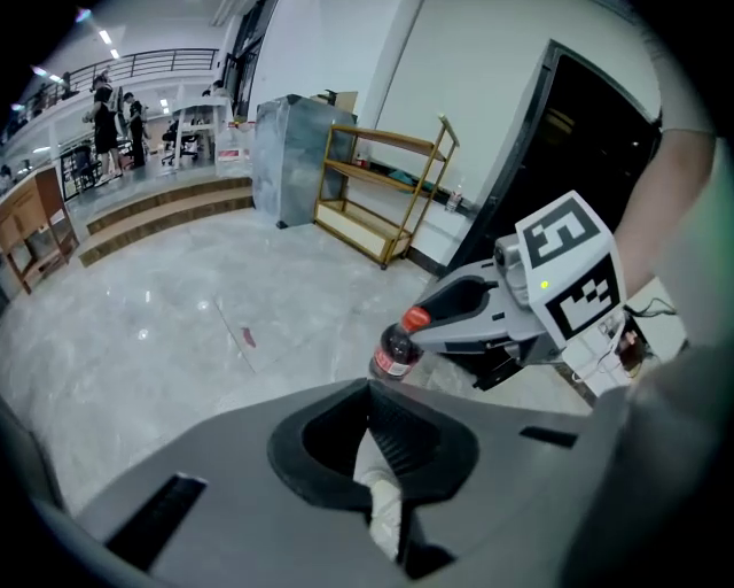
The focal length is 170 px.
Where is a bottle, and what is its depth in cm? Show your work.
Location: (396, 356)
Opposite edges: (381, 335), (421, 352)
Size in the image = √((421 − 381)² + (352 − 335)²) = 43 px
Physical size ≈ 5.2 cm
Distance from the camera = focal length × physical size ÷ size in the image = 170 × 5.2 ÷ 43 = 20.6 cm
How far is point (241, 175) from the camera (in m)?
1.261
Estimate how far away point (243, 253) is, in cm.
79.9
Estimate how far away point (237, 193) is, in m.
1.182
